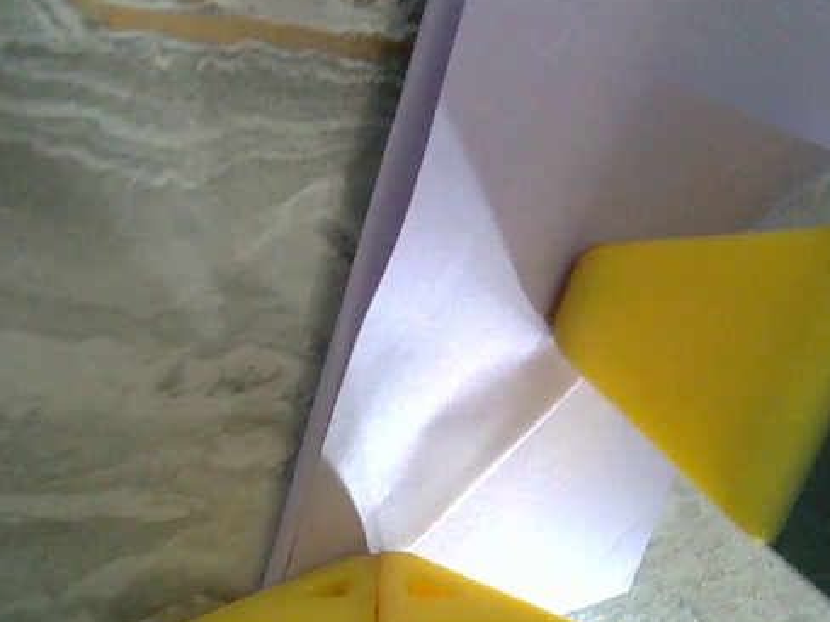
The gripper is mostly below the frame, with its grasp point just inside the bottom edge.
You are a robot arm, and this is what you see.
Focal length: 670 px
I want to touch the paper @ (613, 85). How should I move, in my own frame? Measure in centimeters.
right by 3.2 cm; up by 6.5 cm; forward by 2.5 cm

